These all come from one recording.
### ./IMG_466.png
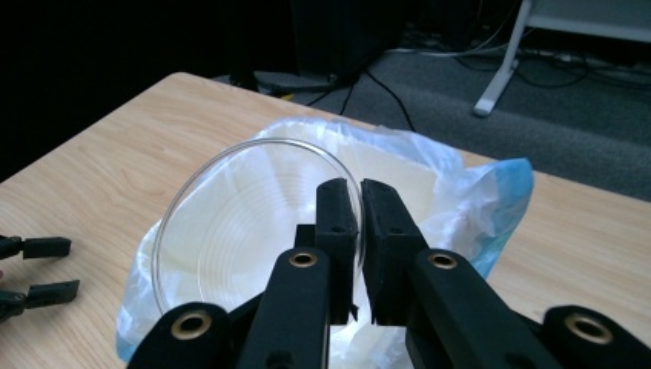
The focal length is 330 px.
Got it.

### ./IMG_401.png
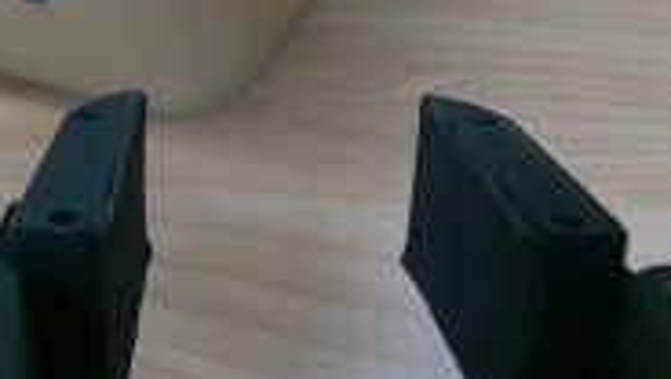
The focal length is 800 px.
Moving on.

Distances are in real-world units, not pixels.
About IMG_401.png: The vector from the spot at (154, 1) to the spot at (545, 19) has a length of 101 millimetres.
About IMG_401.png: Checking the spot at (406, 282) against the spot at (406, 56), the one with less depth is the spot at (406, 282).
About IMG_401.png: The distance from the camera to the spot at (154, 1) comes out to 169 millimetres.
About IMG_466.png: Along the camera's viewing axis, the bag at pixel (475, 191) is 184 millimetres out.
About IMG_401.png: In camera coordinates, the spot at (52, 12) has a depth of 179 millimetres.
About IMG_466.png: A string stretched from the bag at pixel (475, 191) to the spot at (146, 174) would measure 433 millimetres.
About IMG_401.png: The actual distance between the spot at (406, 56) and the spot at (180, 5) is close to 63 millimetres.
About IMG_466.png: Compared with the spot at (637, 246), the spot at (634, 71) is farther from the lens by 1218 millimetres.
